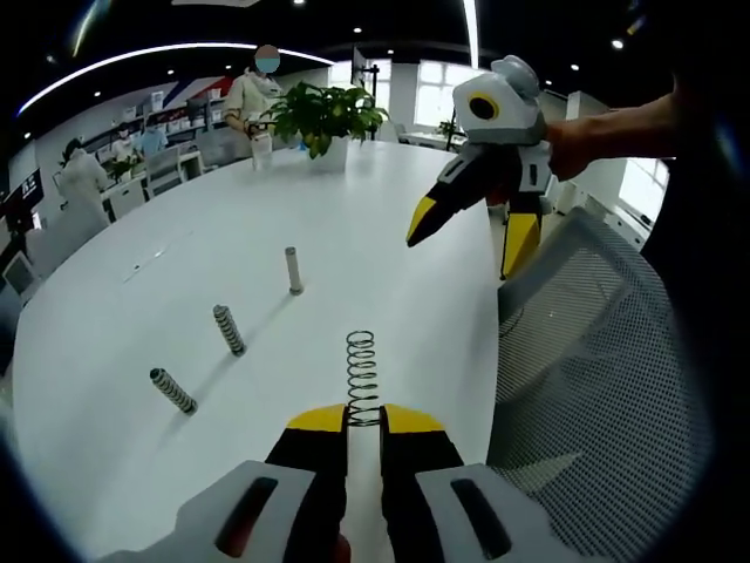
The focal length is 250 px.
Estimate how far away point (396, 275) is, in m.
0.33
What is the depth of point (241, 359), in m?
0.21
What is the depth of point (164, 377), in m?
0.13
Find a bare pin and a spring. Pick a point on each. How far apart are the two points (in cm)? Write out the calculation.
Bare pin: pixel (294, 271), depth ≈ 27.0 cm
Spring: pixel (363, 375), depth ≈ 21.0 cm
Gap in the image plane ≈ 12.6 cm
Depth gap = 27.0 - 21.0 = 6.0 cm
Straight-line distance = sqrt(gap in the image plane^2 + depth gap^2) = sqrt(12.6^2 + 6.0^2) = 14.0 cm
